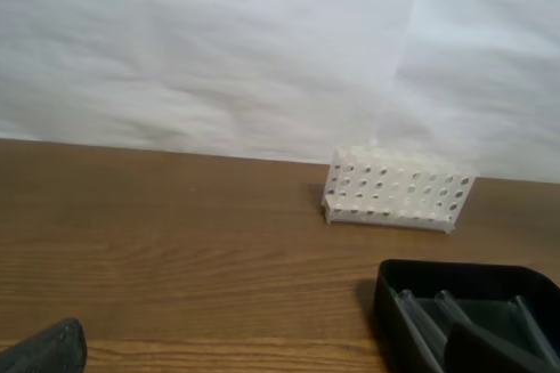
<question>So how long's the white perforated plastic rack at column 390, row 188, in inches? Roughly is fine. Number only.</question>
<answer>8</answer>
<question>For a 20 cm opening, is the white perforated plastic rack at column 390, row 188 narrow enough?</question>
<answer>yes</answer>
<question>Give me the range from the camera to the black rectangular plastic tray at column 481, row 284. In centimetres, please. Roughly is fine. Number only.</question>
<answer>38</answer>
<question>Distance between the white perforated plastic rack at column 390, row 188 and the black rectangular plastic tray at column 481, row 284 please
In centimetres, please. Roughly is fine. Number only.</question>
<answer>16</answer>
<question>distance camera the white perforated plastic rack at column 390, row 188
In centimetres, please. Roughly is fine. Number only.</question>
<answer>48</answer>
